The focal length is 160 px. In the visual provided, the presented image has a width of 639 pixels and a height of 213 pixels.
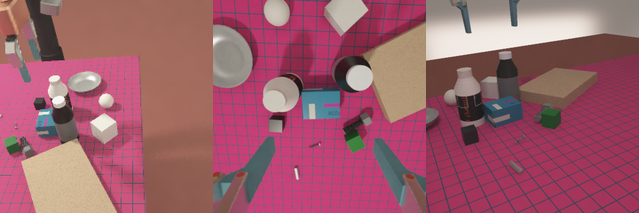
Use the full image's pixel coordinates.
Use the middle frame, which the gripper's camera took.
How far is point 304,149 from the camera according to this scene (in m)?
0.375

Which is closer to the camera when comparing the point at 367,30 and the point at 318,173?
the point at 367,30

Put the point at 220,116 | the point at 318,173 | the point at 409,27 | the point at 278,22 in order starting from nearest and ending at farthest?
1. the point at 278,22
2. the point at 409,27
3. the point at 220,116
4. the point at 318,173

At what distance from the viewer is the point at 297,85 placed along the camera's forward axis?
0.860 ft

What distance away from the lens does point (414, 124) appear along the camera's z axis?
35.7cm

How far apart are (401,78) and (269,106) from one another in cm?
24.0

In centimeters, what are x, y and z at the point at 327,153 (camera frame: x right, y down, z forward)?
(1.8, 11.1, 37.9)

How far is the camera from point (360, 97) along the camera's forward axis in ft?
1.116

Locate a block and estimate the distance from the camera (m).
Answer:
[276,123], 0.328 m

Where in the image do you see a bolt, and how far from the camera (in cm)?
[362, 120], 32.9 cm

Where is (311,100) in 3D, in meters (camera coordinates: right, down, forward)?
(-0.014, -0.011, 0.300)

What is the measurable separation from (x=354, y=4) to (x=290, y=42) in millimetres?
130

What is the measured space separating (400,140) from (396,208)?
199 millimetres

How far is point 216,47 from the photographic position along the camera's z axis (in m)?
0.309

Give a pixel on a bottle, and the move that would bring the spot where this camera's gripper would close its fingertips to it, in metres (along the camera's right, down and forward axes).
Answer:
(354, 75), offset (0.038, -0.073, 0.042)

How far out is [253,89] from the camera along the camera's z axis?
0.336 metres

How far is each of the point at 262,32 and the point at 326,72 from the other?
0.141 m

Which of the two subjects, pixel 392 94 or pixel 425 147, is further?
pixel 425 147

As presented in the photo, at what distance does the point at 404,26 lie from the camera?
30.2cm

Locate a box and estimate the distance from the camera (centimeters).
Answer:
(321, 103), 30.1 centimeters

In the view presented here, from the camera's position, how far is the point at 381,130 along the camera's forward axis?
0.362m
